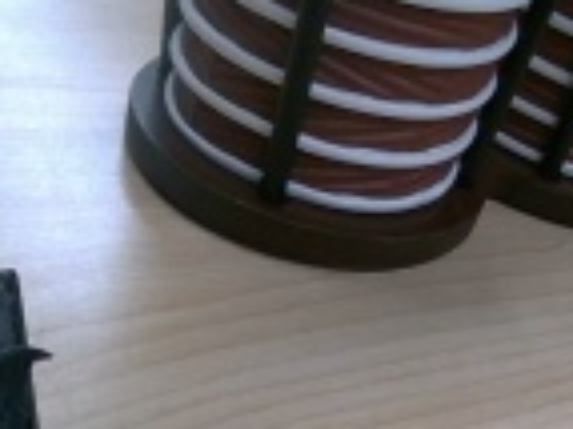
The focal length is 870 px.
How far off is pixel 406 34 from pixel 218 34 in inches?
1.87

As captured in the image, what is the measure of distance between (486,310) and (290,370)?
6.4cm

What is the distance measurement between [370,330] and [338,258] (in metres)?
0.02

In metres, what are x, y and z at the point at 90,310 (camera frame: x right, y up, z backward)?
(-0.042, -0.021, -0.192)

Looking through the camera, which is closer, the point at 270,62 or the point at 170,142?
the point at 270,62

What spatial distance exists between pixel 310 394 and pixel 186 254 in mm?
52

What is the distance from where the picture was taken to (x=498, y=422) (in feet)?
0.62

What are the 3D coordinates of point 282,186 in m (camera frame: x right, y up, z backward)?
(0.000, 0.007, -0.219)

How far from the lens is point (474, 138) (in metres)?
0.24

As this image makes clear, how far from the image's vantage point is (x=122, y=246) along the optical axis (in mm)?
213

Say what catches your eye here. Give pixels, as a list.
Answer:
- black wire holder (314, 222)

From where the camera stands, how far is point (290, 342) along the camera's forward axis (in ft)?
0.65

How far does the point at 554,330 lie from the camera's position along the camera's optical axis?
8.83 inches

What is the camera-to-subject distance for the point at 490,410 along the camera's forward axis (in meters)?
0.19

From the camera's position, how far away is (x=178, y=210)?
231mm

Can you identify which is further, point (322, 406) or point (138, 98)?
point (138, 98)

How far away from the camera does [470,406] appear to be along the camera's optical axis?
19.2 centimetres
